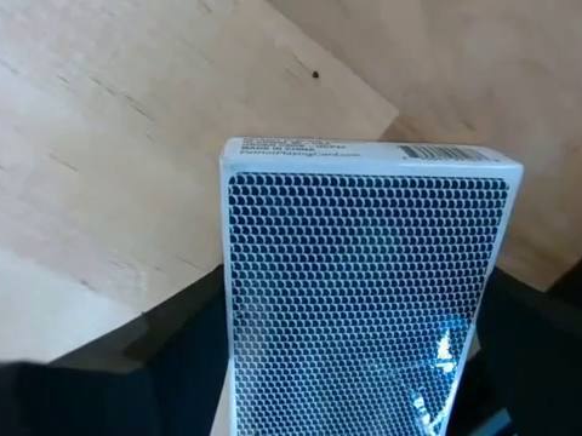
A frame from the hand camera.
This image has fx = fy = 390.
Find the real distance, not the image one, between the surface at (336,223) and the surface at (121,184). Around 53 mm
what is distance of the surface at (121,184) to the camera Around 98 mm
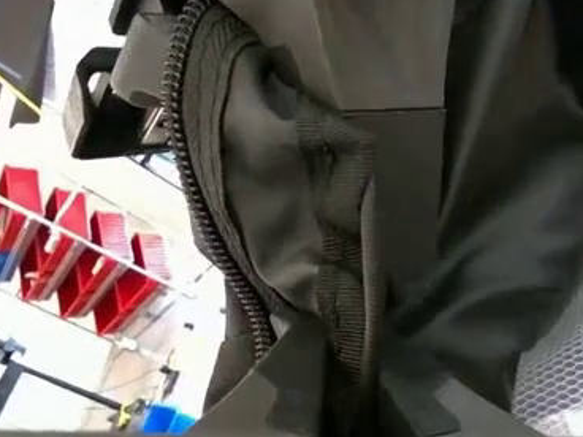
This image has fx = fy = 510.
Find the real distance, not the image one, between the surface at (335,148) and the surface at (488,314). Around 55 mm
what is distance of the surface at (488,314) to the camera Around 116 mm
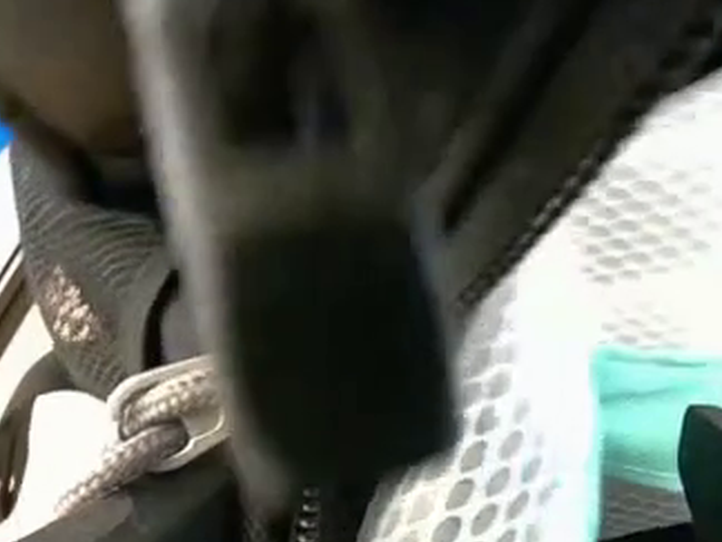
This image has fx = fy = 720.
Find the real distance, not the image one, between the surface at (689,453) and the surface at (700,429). Around 6 mm
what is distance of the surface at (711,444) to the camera Around 93 mm
